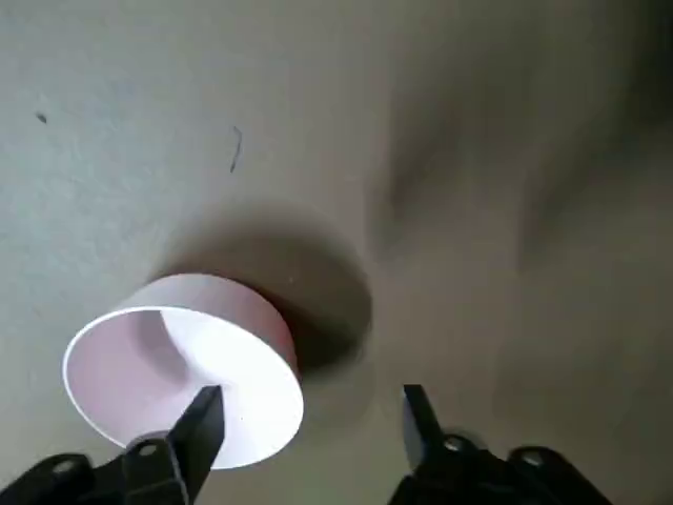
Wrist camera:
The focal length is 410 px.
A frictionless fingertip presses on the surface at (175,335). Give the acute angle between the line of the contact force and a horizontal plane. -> 87 degrees.
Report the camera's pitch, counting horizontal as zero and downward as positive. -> 59 degrees.
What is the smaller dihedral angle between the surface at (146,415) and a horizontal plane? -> 71 degrees.
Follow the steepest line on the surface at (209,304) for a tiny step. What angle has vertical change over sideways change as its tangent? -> 77 degrees.
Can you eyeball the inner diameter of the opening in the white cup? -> 5 inches.
